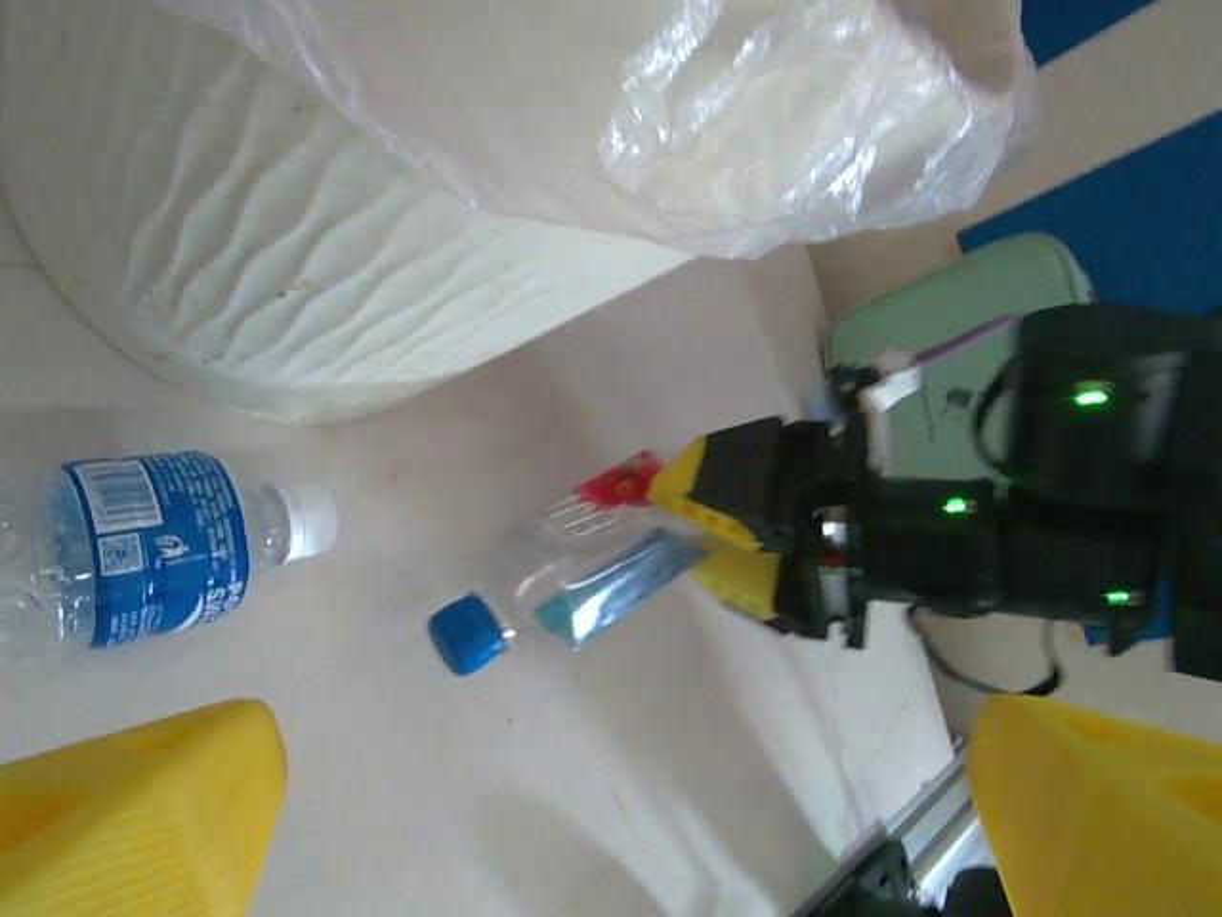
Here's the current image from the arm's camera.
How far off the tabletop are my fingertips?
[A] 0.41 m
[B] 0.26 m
B
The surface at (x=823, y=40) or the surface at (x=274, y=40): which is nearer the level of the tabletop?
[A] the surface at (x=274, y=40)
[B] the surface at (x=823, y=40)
A
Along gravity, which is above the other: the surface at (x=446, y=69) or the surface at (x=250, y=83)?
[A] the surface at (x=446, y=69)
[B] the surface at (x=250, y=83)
A
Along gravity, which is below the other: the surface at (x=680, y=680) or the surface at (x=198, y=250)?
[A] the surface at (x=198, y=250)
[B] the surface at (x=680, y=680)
B
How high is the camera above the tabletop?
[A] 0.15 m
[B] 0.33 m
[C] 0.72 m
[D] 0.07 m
B
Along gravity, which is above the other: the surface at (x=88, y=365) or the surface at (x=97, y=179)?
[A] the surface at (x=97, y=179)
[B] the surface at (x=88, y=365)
A
